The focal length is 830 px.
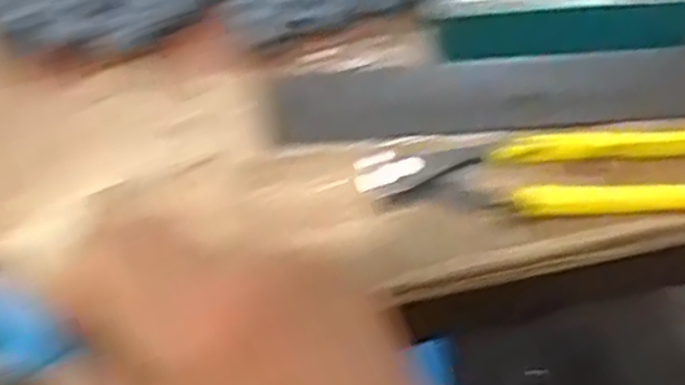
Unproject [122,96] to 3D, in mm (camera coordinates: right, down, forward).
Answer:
(-119, -52, 452)

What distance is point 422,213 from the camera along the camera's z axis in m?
0.389

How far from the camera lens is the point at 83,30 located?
1.571 feet

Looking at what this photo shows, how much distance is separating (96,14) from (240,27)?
0.287ft

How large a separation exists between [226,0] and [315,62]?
6.9 cm

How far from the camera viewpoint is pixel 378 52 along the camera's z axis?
1.499ft

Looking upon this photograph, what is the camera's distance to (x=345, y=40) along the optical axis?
1.520 feet

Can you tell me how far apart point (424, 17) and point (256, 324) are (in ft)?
1.003

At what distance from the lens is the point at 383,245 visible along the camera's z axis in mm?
384

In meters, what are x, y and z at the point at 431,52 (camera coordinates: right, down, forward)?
(0.049, -0.077, 0.456)

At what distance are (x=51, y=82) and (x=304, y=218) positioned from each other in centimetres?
17.1

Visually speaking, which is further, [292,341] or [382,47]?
[382,47]

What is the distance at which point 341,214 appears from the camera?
0.393 metres

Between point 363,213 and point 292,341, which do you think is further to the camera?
point 363,213

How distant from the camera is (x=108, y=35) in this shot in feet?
1.560

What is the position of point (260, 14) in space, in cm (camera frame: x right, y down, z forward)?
(-4.7, -10.1, 47.2)

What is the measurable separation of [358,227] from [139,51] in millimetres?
174

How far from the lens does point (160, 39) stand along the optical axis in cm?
47.1

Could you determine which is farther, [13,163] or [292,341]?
[13,163]

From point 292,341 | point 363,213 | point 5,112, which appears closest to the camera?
point 292,341

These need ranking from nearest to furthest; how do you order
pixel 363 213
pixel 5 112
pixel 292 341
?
pixel 292 341, pixel 363 213, pixel 5 112

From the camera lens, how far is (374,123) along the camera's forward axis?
45.5 centimetres

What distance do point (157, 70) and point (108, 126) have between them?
0.141 ft
